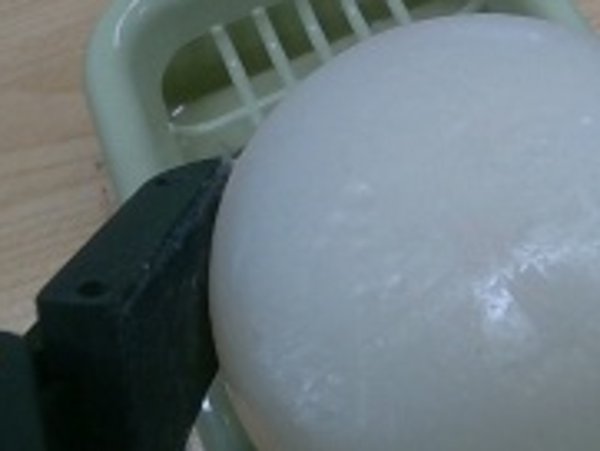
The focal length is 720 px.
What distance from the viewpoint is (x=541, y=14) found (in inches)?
4.79

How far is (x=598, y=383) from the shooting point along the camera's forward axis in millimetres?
65

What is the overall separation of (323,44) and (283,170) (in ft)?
0.236

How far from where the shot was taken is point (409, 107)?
7.5cm

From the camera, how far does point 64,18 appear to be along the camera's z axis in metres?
0.174

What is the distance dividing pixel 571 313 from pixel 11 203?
13.1 cm

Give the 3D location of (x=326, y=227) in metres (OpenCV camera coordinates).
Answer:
(0.003, 0.000, 0.074)

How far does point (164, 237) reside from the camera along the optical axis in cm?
8.0

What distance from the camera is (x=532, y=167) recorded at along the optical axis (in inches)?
2.76

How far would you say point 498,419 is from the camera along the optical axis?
0.066m

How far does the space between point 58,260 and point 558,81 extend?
0.117 metres

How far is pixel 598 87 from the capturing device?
0.243ft

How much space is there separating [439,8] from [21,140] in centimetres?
9.6

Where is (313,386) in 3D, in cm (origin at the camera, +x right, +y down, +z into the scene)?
(0.2, 1.5, 7.1)
